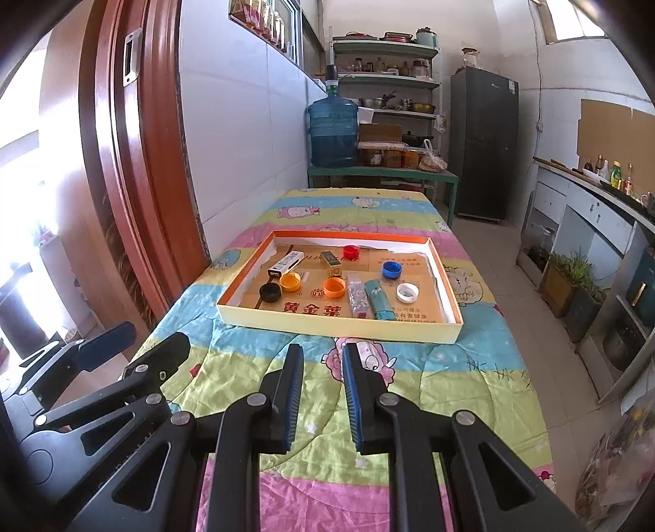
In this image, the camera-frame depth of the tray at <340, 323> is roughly eleven inches.
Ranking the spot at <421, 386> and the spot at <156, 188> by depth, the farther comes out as the spot at <156, 188>.
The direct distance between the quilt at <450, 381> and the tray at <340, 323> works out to five inches.
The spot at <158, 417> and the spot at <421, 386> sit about nine inches from each other.
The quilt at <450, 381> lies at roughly nine inches from the camera.
